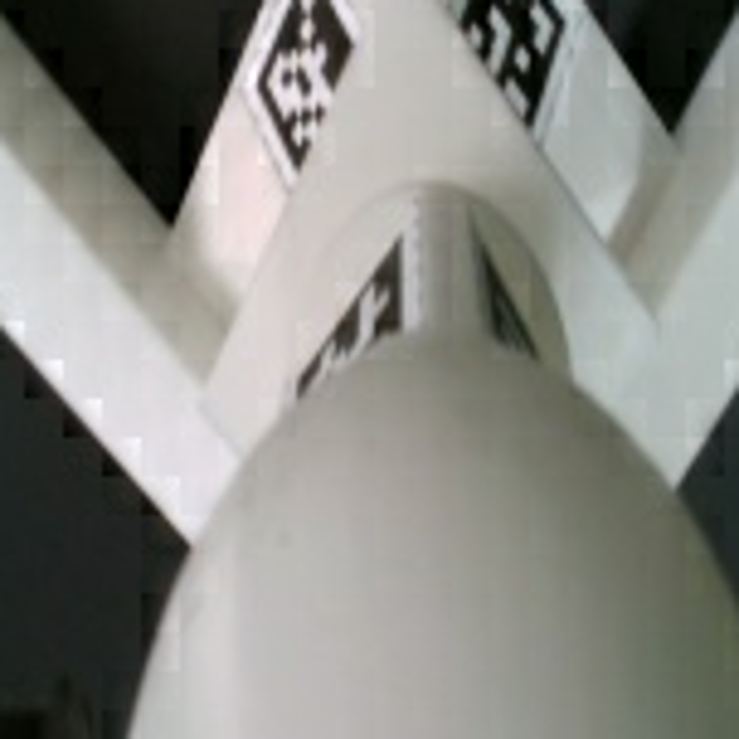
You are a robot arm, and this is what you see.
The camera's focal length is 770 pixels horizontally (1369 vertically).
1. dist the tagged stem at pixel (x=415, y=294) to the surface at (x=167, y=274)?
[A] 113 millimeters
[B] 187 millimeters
A
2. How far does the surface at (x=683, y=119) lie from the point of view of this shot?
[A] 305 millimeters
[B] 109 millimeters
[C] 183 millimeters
C
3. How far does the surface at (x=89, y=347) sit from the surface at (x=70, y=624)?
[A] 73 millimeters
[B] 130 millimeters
A
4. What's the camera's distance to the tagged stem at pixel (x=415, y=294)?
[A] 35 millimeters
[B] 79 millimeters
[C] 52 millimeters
B
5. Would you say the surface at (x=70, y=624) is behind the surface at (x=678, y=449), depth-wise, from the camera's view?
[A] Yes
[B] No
A
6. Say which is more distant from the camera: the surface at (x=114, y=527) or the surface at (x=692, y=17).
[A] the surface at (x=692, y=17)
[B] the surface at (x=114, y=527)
B
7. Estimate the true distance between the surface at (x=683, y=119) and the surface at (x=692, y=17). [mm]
13 millimeters
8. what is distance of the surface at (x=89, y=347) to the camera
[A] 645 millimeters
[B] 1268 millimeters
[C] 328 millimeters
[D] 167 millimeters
D
